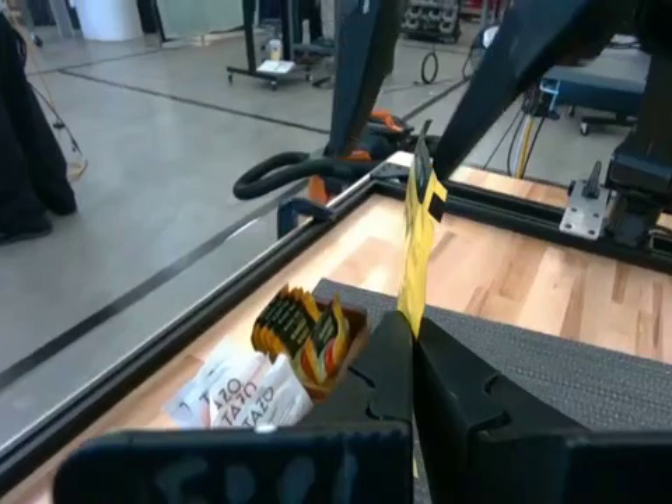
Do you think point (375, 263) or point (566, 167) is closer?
point (375, 263)

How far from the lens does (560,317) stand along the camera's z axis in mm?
474

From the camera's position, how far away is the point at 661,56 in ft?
0.470

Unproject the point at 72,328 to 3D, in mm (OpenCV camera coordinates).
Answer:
(-987, 287, 1776)

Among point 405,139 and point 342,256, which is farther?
point 405,139

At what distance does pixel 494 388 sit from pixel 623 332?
18.81 inches

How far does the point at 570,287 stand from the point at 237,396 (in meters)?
0.405

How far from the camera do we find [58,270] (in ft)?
6.851

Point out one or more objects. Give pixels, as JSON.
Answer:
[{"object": "yellow sachet", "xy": [415, 223]}]

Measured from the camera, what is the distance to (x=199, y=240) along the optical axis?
7.476 feet

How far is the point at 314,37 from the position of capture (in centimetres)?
471.4

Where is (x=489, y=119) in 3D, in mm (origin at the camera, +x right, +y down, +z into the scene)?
(43, -37, 123)

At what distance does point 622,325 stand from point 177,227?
2.217m

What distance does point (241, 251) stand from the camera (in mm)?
2187

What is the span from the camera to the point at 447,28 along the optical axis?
4938mm

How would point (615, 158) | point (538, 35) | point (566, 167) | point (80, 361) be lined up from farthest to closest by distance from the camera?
point (566, 167) → point (80, 361) → point (615, 158) → point (538, 35)

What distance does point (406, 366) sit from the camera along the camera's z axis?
3.04 inches

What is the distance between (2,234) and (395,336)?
2713 millimetres
